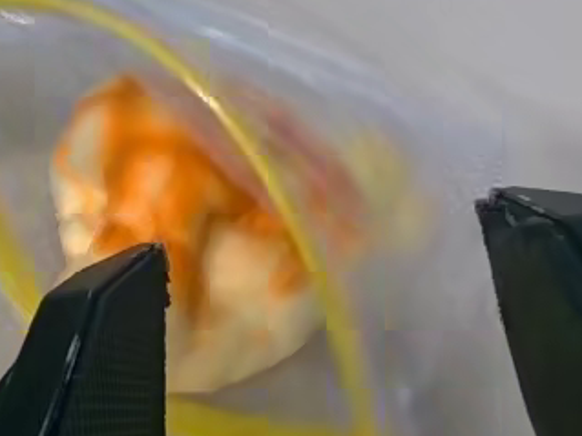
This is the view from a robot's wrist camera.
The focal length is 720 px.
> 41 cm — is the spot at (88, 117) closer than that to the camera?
Yes.
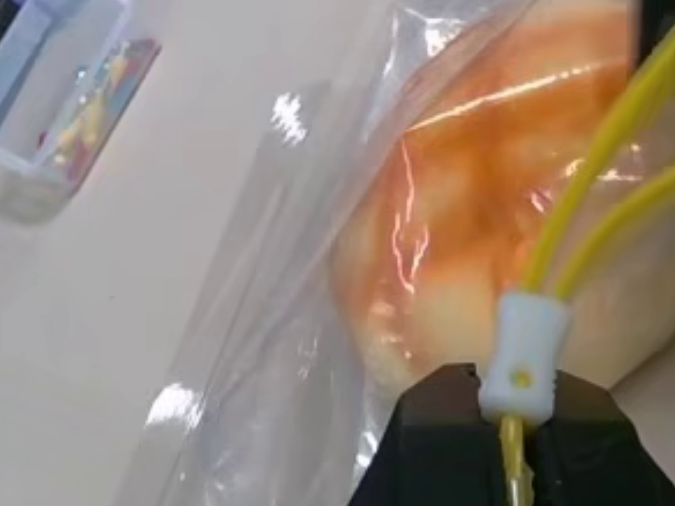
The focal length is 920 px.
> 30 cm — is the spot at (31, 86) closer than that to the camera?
No.
